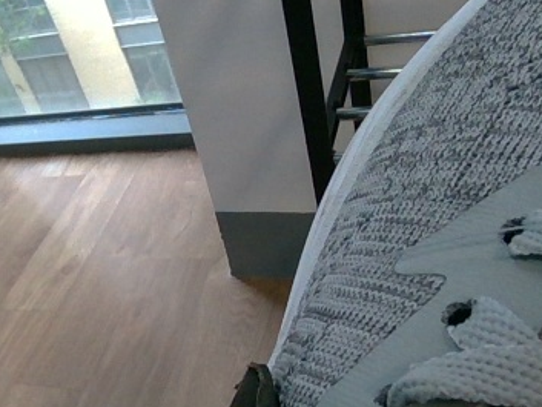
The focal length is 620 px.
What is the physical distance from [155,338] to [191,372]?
83 mm

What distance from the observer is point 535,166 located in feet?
0.304

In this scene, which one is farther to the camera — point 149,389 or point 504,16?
point 149,389

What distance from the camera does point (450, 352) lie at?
7.0 centimetres

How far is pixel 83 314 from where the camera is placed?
0.858 m

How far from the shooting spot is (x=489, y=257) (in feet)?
0.268

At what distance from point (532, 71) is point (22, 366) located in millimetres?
828

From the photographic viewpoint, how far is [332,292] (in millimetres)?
95

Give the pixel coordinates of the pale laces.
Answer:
[496, 384]

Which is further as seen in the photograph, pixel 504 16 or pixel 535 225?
pixel 504 16

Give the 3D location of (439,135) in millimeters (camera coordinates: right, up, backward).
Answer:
(28, 11, -108)

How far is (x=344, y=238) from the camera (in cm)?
10.4

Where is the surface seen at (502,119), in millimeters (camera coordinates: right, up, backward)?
(37, 13, -102)

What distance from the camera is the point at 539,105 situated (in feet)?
0.329

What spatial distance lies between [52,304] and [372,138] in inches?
33.71

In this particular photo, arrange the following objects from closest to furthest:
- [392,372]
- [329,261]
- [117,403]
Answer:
[392,372], [329,261], [117,403]

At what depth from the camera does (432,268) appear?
0.086 m
